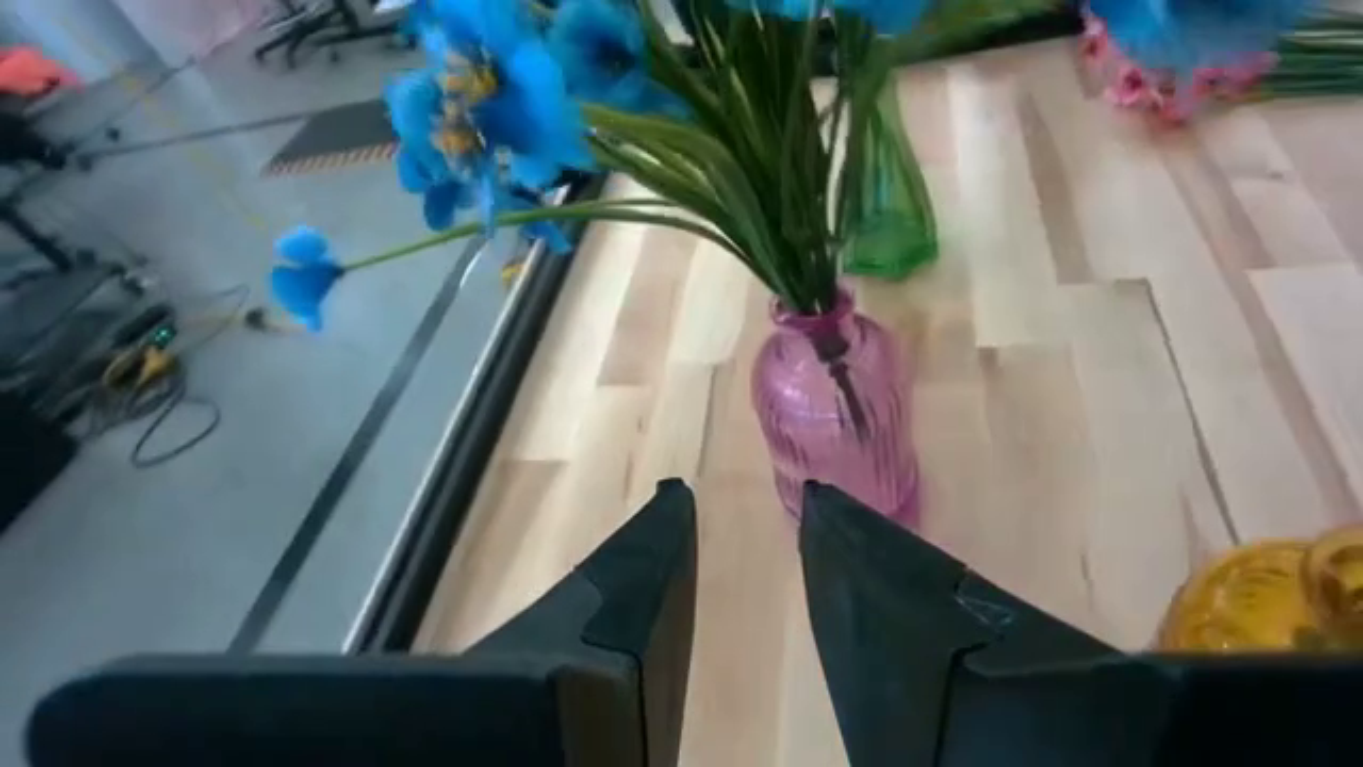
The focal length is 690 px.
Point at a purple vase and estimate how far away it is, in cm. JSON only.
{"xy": [831, 390], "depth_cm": 25.7}
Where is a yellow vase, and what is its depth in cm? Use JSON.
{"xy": [1274, 597], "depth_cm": 16.1}
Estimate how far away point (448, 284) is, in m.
2.144
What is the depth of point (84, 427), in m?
2.174
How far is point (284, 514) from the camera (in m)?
1.690
